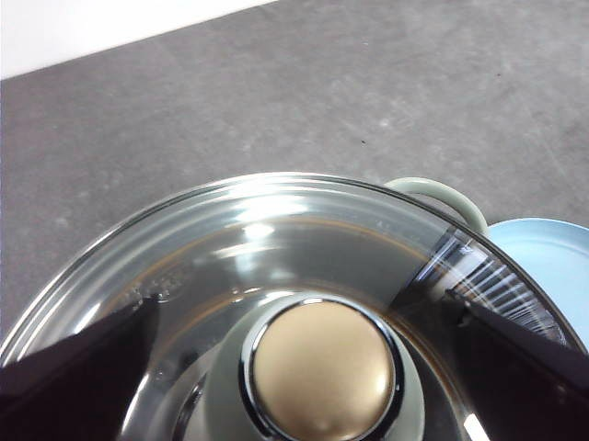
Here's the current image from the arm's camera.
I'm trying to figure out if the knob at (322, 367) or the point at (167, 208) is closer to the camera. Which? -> The knob at (322, 367).
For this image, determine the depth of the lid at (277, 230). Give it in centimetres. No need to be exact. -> 22cm.
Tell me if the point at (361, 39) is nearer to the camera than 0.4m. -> No.
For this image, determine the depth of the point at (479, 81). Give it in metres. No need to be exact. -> 0.52m.
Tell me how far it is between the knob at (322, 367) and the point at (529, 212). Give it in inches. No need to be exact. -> 14in.
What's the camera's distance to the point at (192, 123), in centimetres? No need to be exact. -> 45cm.
